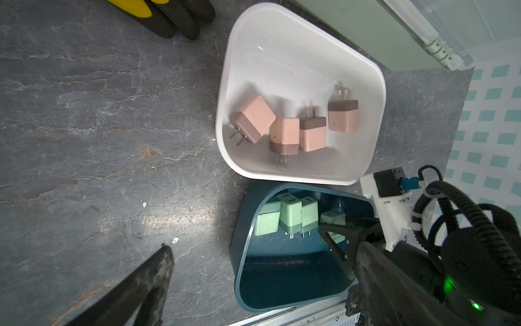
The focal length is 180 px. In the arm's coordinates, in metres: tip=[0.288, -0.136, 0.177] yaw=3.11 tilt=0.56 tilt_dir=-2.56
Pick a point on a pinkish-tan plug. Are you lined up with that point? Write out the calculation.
Pinkish-tan plug: at (254, 117)
Where the gripper would land: (204, 181)
Offset right in the image ≈ 0.058 m
Offset up in the image ≈ 0.077 m
Image right, in the arm's axes = (cos(yaw), sin(yaw)) = (cos(3.11), sin(3.11)) = (-1.000, 0.032)
Image up, in the arm's axes = (-sin(yaw), cos(yaw)) = (-0.032, -1.000)
Move = offset right × image right + offset up × image up = 0.058 × (-1.000, 0.032) + 0.077 × (-0.032, -1.000) = (-0.060, -0.075) m
Target = tip + move = (0.288, -0.136) + (-0.060, -0.075) = (0.228, -0.211) m
Distance to move = √((-0.060)² + (-0.075)²) = 0.096 m
Lined up (within 0.02 m)? 0.096 ≥ 0.02, so no
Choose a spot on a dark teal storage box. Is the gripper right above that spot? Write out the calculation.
Dark teal storage box: at (288, 272)
Where the gripper would land: (204, 181)
Offset right in the image ≈ 0.125 m
Offset up in the image ≈ -0.159 m
Image right, in the arm's axes = (cos(yaw), sin(yaw)) = (cos(3.11), sin(3.11)) = (-1.000, 0.032)
Image up, in the arm's axes = (-sin(yaw), cos(yaw)) = (-0.032, -1.000)
Move = offset right × image right + offset up × image up = 0.125 × (-1.000, 0.032) + (-0.159) × (-0.032, -1.000) = (-0.120, 0.163) m
Target = tip + move = (0.288, -0.136) + (-0.120, 0.163) = (0.168, 0.027) m
Distance to move = √((-0.120)² + 0.163²) = 0.202 m
Lined up (within 0.02 m)? 0.202 ≥ 0.02, so no
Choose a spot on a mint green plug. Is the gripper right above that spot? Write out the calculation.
Mint green plug: at (290, 222)
Where the gripper would land: (204, 181)
Offset right in the image ≈ 0.114 m
Offset up in the image ≈ -0.065 m
Image right, in the arm's axes = (cos(yaw), sin(yaw)) = (cos(3.11), sin(3.11)) = (-1.000, 0.032)
Image up, in the arm's axes = (-sin(yaw), cos(yaw)) = (-0.032, -1.000)
Move = offset right × image right + offset up × image up = 0.114 × (-1.000, 0.032) + (-0.065) × (-0.032, -1.000) = (-0.112, 0.069) m
Target = tip + move = (0.288, -0.136) + (-0.112, 0.069) = (0.176, -0.067) m
Distance to move = √((-0.112)² + 0.069²) = 0.132 m
Lined up (within 0.02 m)? 0.132 ≥ 0.02, so no
